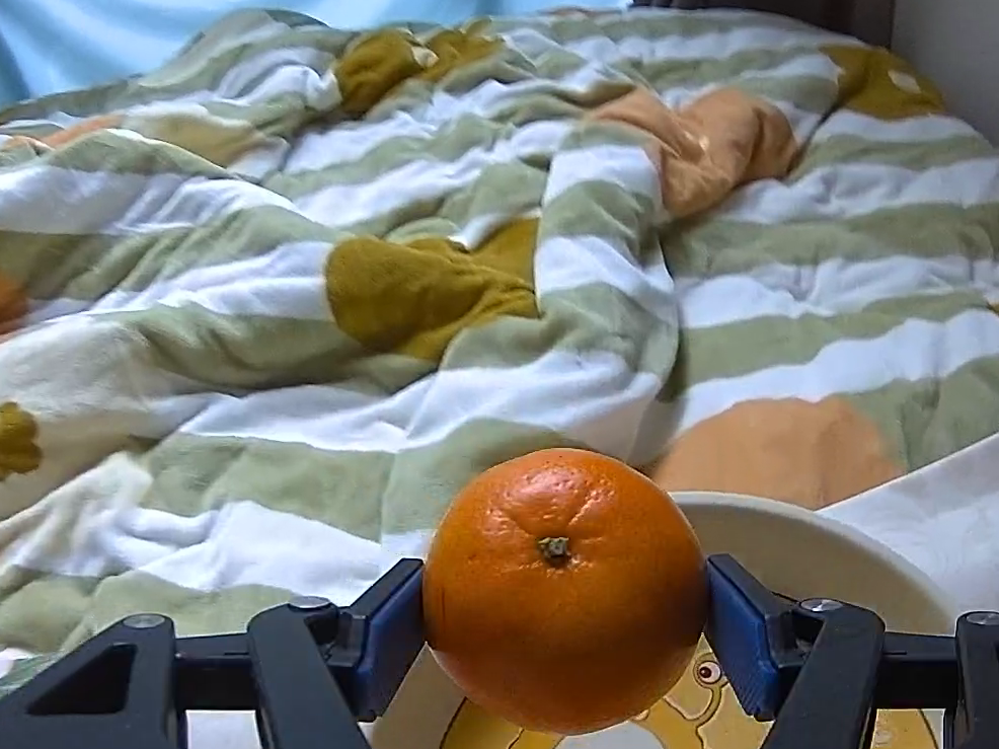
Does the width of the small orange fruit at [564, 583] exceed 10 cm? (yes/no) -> no
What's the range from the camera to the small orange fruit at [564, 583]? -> around 12.1 cm
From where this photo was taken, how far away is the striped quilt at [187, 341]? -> around 53.4 cm
